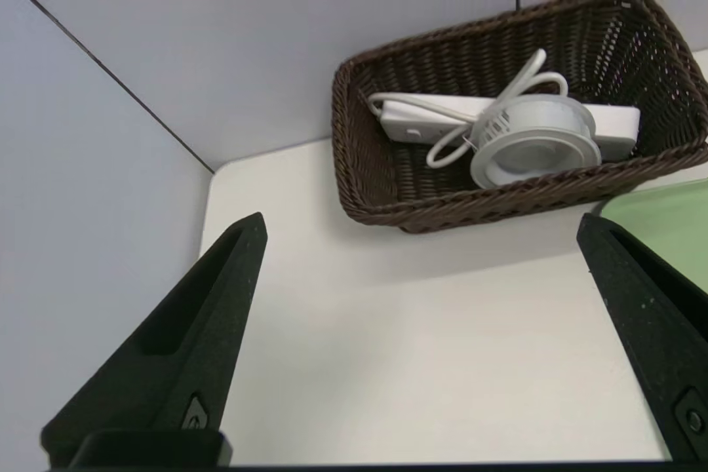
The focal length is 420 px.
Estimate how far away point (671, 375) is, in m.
0.081
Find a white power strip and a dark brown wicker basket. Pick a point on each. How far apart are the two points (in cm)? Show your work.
White power strip: pixel (416, 125), depth ≈ 42.0 cm
Dark brown wicker basket: pixel (611, 41), depth ≈ 40.0 cm
Difference across the image ≈ 20.1 cm
Depth difference = 42.0 - 40.0 = 2.0 cm
Straight-line distance = sqrt(difference across the image^2 + depth difference^2) = sqrt(20.1^2 + 2.0^2) = 20.2 cm
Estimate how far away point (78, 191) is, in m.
0.373
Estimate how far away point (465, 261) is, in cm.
41.8
